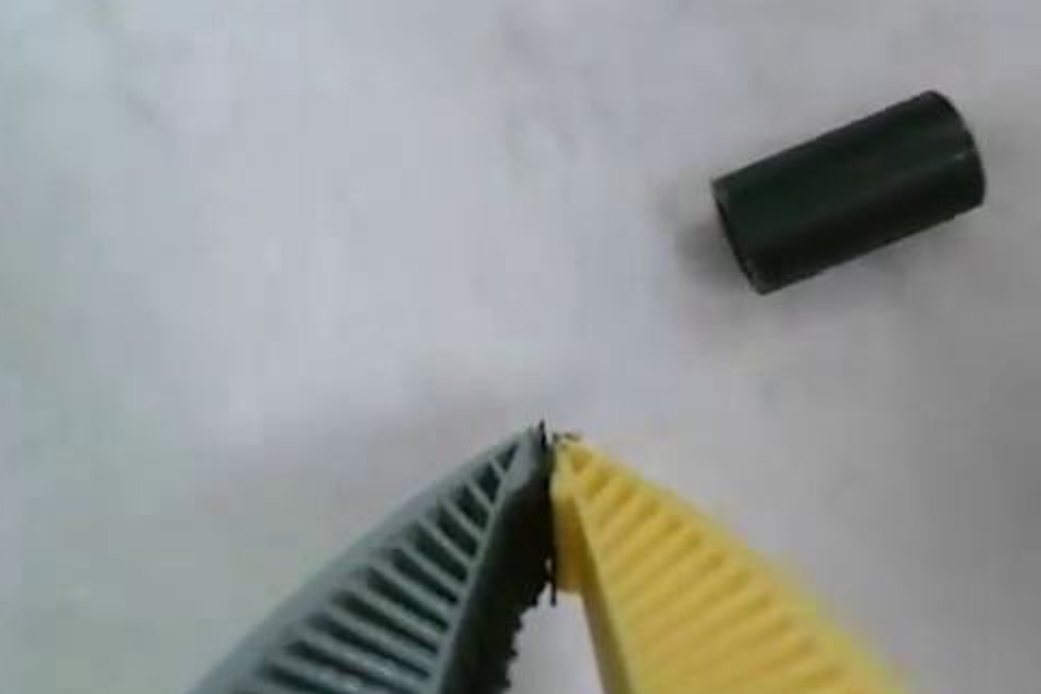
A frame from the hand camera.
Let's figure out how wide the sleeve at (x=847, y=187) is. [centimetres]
Around 1.8cm across.

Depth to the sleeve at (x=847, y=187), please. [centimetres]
13.3cm or so.

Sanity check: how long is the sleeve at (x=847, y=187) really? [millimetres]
I make the sleeve at (x=847, y=187) about 36mm.

